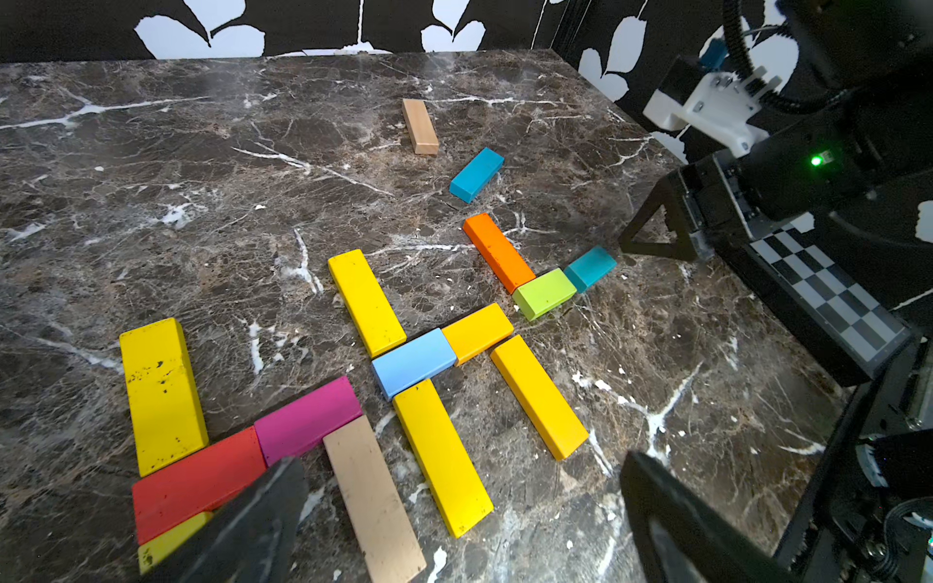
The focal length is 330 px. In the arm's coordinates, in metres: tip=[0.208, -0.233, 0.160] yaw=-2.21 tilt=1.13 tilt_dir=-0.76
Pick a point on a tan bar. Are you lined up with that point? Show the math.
Tan bar: pixel (374, 499)
Going straight down, the gripper lands at: (405, 508)
Gap right in the picture ~ -0.019 m
Gap up in the picture ~ 0.004 m
Picture right, in the arm's axes = (cos(yaw), sin(yaw)) = (cos(-2.21), sin(-2.21)) = (-0.597, -0.803)
Picture up, in the arm's axes = (-sin(yaw), cos(yaw)) = (0.803, -0.597)
Move = gap right * picture right + gap up * picture up = -0.019 * (-0.597, -0.803) + 0.004 * (0.803, -0.597) = (0.015, 0.013) m
New position = tip + move = (0.208, -0.233) + (0.015, 0.013) = (0.223, -0.220) m
Distance to move = sqrt(0.015**2 + 0.013**2) = 0.01985 m
Lined up (within 0.02 m)? 0.01985 < 0.02, so yes
